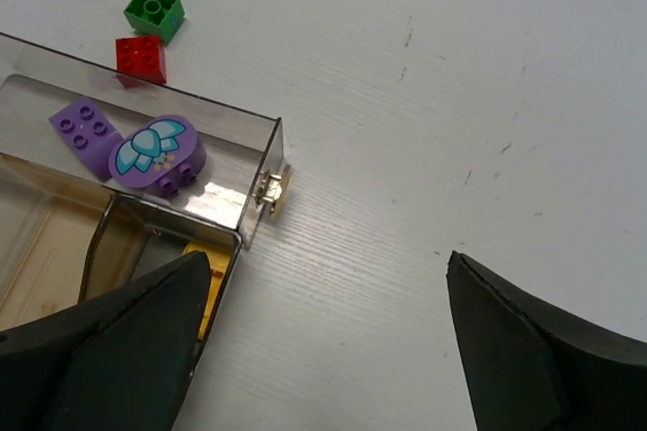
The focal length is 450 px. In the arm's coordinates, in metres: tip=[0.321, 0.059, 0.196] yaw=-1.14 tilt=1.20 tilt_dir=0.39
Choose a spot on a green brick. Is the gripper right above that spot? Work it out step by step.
Green brick: pixel (154, 12)
Going straight down, the gripper lands at: (311, 314)
Offset right in the picture: about -0.131 m
Offset up in the picture: about 0.227 m
Picture right, in the arm's axes = (cos(yaw), sin(yaw)) = (cos(-1.14), sin(-1.14)) = (0.418, -0.909)
Picture up, in the arm's axes = (-sin(yaw), cos(yaw)) = (0.909, 0.418)
Move = offset right * picture right + offset up * picture up = -0.131 * (0.418, -0.909) + 0.227 * (0.909, 0.418) = (0.152, 0.214) m
Goal = tip + move = (0.321, 0.059) + (0.152, 0.214) = (0.473, 0.273) m
Distance to move = sqrt(0.152^2 + 0.214^2) = 0.262 m
Lined up (within 0.02 m)? 0.262 >= 0.02, so no
